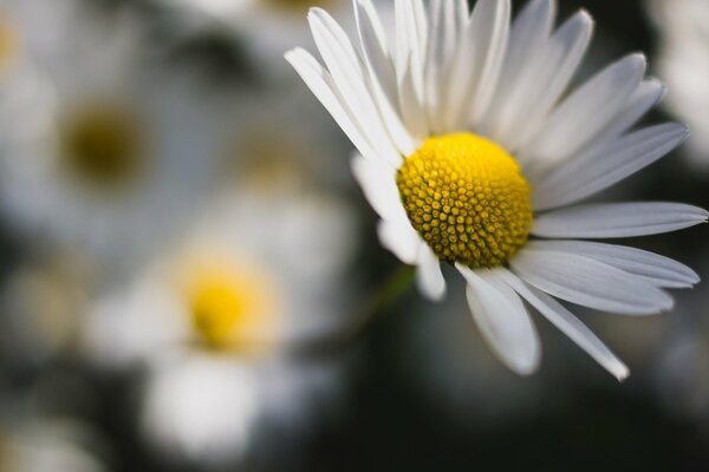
dist the flower disc floret at pixel x=466, y=200 to the white petal at pixel x=628, y=261 - 2 cm.
the white petal at pixel x=628, y=261 distance to camera - 13 cm.
the blurred white flower at pixel x=232, y=322 depth (from camera) - 22 cm.
straight-line distance point x=19, y=7 to the blurred white flower at pixel x=232, y=322 - 6 cm.
line length point x=539, y=220 to point x=163, y=76 - 9 cm.
lens-to-flower disc floret at pixel x=466, y=200 distance - 14 cm.
camera depth of point x=19, y=7 - 20 cm.
